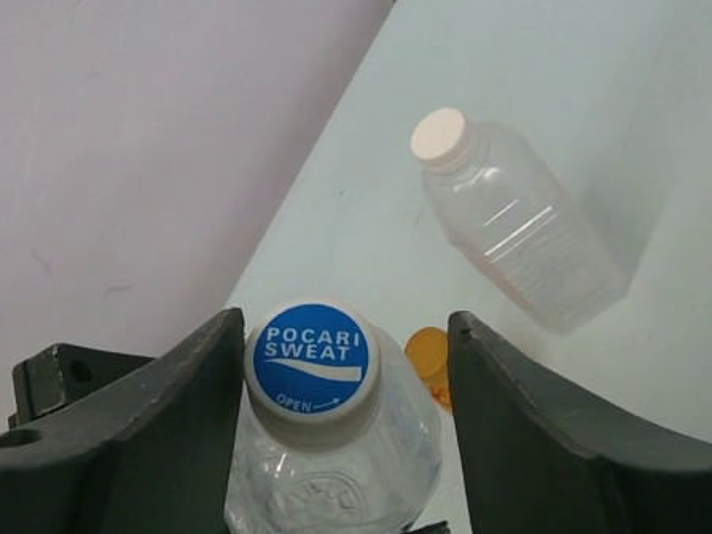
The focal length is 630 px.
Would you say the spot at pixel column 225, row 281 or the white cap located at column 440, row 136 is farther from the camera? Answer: The spot at pixel column 225, row 281
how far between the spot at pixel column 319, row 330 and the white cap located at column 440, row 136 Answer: 0.260 metres
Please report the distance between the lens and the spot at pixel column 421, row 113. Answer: 0.757 metres
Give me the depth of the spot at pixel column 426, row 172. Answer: 0.406 metres
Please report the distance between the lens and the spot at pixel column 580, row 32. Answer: 0.655 metres
